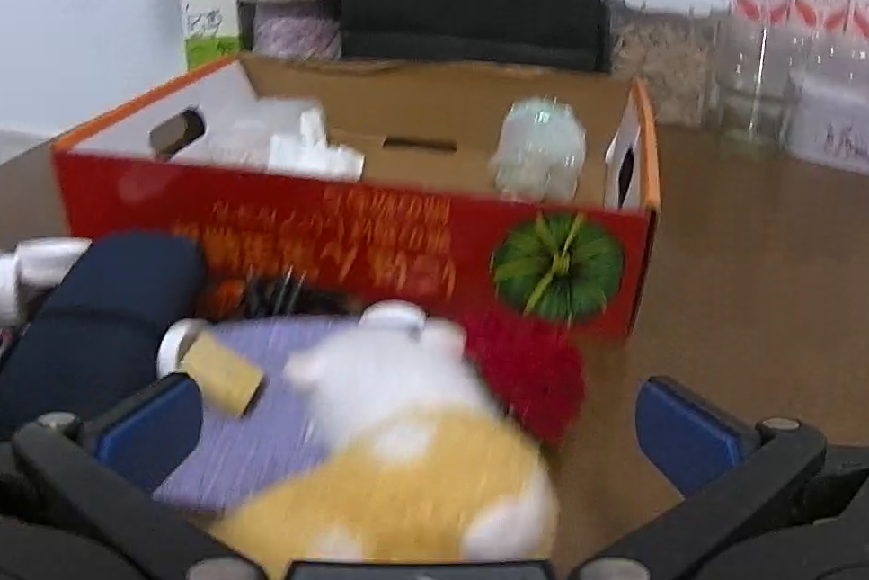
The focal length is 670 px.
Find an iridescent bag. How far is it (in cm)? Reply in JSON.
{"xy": [542, 137], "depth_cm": 41.2}
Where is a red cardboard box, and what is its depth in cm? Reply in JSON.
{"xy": [364, 238], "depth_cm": 31.2}
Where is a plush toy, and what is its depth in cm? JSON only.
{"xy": [412, 464], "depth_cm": 16.8}
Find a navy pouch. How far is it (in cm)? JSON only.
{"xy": [104, 320], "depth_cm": 25.3}
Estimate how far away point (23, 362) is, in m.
0.235
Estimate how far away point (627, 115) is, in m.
0.452
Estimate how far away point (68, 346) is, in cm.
24.1
